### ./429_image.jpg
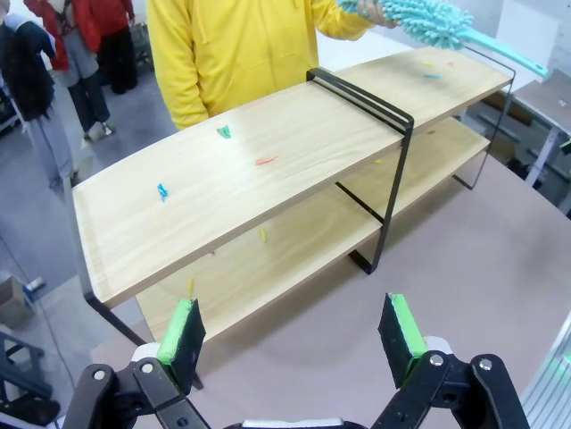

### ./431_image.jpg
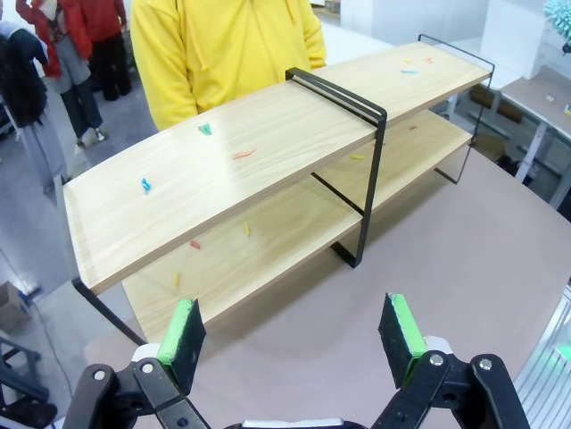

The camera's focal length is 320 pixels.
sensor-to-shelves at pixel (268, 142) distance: 399 millimeters
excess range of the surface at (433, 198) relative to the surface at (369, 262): 107 millimeters
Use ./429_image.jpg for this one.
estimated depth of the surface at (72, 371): 1303 millimeters
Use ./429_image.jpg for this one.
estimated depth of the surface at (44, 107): 1779 millimeters
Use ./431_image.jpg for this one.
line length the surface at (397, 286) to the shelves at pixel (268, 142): 413 millimeters
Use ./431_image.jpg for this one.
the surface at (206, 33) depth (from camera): 548 millimeters
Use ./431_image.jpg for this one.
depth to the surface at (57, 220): 2054 millimeters
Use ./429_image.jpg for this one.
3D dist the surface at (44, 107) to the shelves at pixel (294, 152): 2363 millimeters
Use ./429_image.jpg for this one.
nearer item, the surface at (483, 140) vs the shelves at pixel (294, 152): The shelves at pixel (294, 152)
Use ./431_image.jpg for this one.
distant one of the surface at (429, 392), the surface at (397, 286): The surface at (397, 286)
